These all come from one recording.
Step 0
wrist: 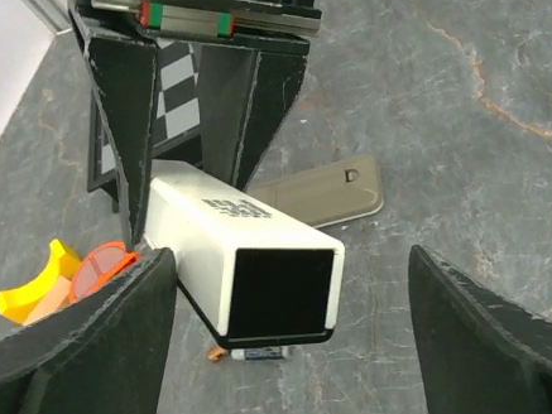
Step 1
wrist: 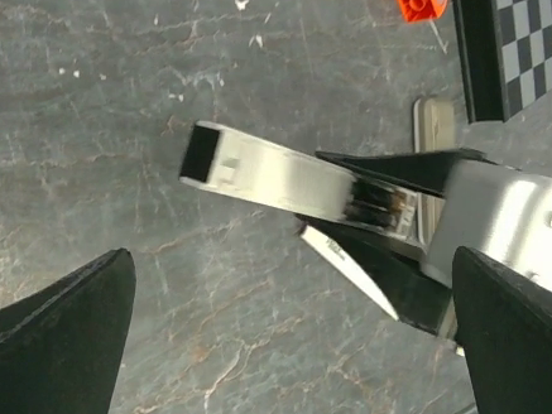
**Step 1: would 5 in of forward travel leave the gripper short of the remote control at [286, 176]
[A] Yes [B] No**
B

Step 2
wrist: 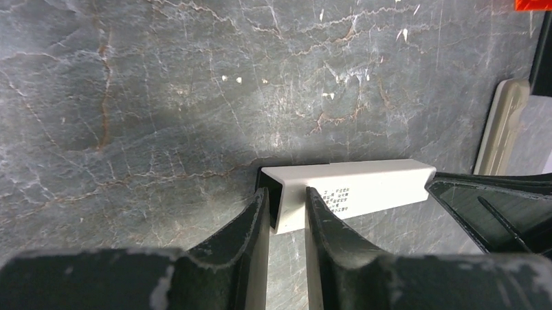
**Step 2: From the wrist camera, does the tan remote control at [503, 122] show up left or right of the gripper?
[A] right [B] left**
A

